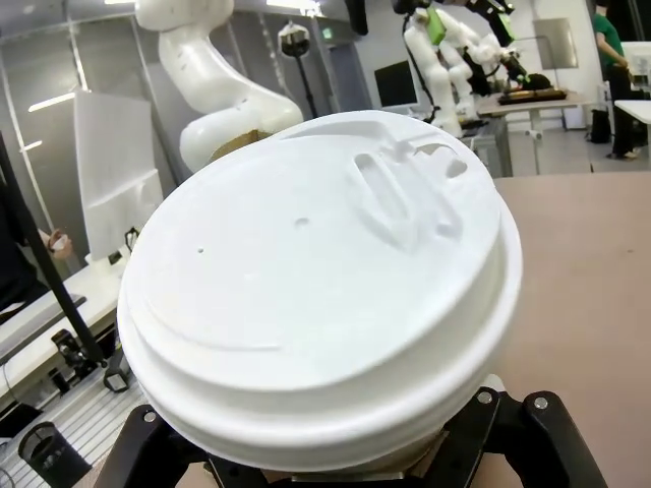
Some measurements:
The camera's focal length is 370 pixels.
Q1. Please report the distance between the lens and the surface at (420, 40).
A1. The depth is 1661mm.

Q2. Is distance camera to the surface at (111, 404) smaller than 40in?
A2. Yes

